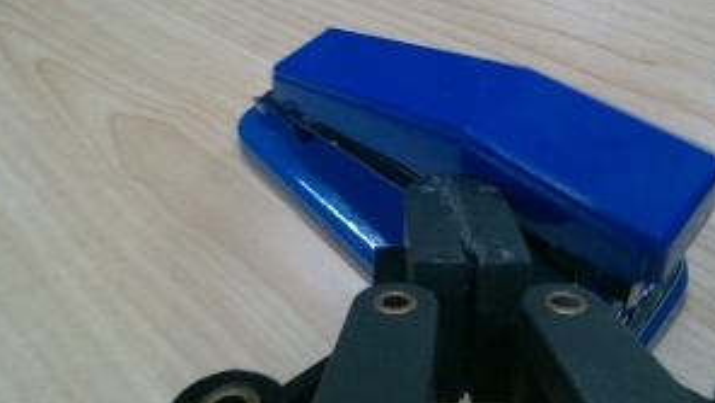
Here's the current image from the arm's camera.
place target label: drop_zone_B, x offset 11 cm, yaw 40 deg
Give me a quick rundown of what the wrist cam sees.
A blue stapler is lying on a light wood-grain surface. The black gripper jaws are at the bottom of the view, closed together in front of it. Nothing else is on the visible part of the surface.
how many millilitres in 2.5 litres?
2500 millilitres
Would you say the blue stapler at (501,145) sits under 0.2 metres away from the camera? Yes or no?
Yes.
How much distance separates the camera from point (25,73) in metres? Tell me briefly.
Looks like 0.229 metres.
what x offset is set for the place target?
The x offset for the place target is 11 cm.
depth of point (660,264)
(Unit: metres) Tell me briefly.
0.077 metres.
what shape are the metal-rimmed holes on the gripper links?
Round, like small rings.
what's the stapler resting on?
The stapler is on a light wood-grain surface.
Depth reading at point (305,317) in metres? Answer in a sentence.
The camera is 0.141 metres from point (305,317).
